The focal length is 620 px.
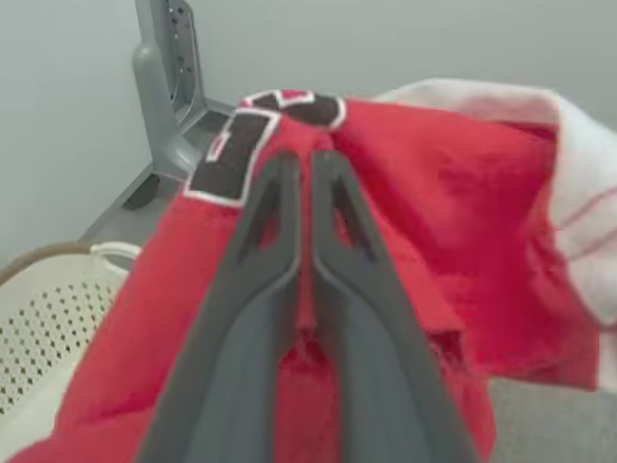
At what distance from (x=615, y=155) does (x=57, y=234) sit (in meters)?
0.639

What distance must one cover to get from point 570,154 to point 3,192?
1.846ft

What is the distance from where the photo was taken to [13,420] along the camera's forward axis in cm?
56.5

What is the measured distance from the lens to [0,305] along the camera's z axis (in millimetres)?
563

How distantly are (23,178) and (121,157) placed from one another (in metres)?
0.150

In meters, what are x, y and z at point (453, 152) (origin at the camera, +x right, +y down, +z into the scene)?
(0.028, -0.015, 0.118)

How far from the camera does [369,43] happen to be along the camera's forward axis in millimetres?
714

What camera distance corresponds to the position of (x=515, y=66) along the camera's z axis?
655 millimetres

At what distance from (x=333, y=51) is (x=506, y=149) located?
658 mm

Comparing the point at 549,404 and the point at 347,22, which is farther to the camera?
the point at 347,22

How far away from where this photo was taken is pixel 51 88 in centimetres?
56.8

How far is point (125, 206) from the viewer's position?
77.4cm

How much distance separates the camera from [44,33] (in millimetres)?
535

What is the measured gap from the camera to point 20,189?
23.06 inches

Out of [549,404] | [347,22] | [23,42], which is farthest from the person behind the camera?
[347,22]

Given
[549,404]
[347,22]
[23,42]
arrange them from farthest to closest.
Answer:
1. [347,22]
2. [23,42]
3. [549,404]

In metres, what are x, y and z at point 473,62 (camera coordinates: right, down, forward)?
(0.183, -0.188, 0.674)

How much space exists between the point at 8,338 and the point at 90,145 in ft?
0.703

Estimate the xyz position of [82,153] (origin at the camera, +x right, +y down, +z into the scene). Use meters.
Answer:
(-0.246, -0.085, 0.652)

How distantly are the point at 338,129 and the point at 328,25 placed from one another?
25.40 inches

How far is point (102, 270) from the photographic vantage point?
0.601 m
